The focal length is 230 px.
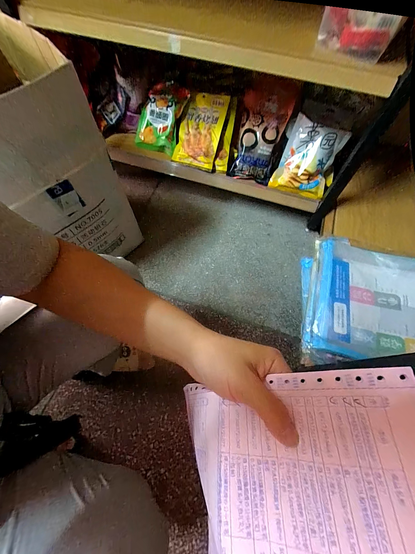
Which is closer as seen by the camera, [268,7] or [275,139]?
[268,7]

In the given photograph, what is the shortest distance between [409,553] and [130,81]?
1.049 metres

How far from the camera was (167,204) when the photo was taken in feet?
2.916

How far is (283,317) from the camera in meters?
0.704

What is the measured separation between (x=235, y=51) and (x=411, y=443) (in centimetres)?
81.2

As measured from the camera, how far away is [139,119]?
0.782 m

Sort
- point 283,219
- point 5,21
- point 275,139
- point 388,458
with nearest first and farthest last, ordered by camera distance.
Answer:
point 388,458 < point 5,21 < point 275,139 < point 283,219

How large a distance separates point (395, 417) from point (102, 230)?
0.633m

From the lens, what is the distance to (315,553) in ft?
0.448

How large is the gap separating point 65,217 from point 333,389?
554 mm

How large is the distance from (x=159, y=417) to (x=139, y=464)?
103 millimetres

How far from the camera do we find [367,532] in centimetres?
13.0

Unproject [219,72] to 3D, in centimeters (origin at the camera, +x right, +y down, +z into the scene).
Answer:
(3.7, -65.7, 73.1)

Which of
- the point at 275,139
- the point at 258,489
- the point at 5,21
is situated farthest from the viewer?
the point at 275,139

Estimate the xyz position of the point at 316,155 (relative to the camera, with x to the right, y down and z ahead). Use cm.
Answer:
(32.5, -36.2, 67.4)

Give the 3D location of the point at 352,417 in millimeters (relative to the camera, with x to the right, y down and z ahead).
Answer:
(97, 93, 151)

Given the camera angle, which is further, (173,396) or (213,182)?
(213,182)

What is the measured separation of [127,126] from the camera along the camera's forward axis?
0.836 meters

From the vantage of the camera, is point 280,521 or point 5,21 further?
point 5,21

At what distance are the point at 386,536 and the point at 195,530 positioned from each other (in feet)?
1.884

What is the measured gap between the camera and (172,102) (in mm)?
722

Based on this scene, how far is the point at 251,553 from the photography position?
148 millimetres

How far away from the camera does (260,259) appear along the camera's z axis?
0.786 meters
